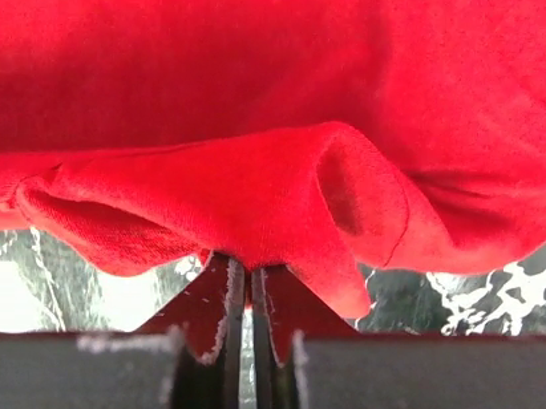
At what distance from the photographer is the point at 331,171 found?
0.19m

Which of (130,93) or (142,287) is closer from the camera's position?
(130,93)

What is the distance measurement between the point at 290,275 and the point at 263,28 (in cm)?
13.4

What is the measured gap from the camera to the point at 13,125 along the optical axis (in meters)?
0.23

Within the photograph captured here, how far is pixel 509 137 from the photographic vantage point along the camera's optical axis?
24.2 cm

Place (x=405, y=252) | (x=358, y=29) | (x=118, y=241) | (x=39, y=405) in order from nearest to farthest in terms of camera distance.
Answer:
1. (x=39, y=405)
2. (x=118, y=241)
3. (x=358, y=29)
4. (x=405, y=252)

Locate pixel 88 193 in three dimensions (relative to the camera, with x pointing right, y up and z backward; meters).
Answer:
(-0.057, 0.004, -0.158)

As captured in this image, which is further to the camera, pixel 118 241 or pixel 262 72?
pixel 262 72

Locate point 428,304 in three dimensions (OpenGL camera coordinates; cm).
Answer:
(9.0, -5.8, -30.8)

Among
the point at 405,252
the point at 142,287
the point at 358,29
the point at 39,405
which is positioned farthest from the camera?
the point at 142,287

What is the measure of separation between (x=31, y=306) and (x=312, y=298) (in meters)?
0.25

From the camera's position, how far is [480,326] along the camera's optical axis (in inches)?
12.60

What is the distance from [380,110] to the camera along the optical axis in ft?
0.76

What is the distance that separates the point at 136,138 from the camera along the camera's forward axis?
23.2cm

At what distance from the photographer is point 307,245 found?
13.1cm

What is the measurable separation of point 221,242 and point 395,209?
103mm

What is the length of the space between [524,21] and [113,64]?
17.3 cm

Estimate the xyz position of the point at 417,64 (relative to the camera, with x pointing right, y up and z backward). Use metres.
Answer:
(0.062, 0.060, -0.222)

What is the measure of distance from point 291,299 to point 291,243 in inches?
1.38

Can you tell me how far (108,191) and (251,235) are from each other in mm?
54

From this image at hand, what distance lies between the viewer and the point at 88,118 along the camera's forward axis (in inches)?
8.94

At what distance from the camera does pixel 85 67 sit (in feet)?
0.70

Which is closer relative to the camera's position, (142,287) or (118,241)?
(118,241)
